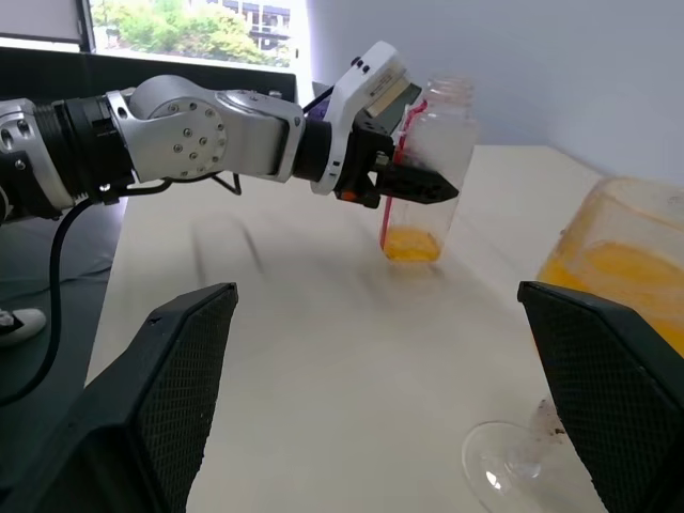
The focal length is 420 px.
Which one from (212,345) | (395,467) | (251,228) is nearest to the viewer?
(212,345)

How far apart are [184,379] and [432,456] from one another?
0.213 metres

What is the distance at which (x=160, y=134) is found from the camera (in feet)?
0.861

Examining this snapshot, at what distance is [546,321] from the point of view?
94 millimetres

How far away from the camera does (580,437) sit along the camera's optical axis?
0.261 feet

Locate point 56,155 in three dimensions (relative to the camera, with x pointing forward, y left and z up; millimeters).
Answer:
(249, 170, 61)

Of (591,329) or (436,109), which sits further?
(436,109)

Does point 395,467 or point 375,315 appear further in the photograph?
point 375,315

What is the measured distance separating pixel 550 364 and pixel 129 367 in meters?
0.083

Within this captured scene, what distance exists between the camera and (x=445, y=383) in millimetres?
291

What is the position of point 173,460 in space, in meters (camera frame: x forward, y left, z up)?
(0.067, 0.027, -0.032)

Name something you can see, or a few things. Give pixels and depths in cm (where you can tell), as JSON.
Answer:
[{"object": "glass", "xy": [625, 262]}, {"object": "bottle", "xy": [428, 160], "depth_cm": 33.6}]

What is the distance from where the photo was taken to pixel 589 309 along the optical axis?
0.079 metres

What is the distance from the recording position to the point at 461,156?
1.107 feet

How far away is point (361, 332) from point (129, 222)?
25.3 cm

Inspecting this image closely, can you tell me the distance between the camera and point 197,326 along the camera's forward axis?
0.078 meters

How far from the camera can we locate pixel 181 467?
0.228ft

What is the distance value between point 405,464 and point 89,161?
0.262 metres
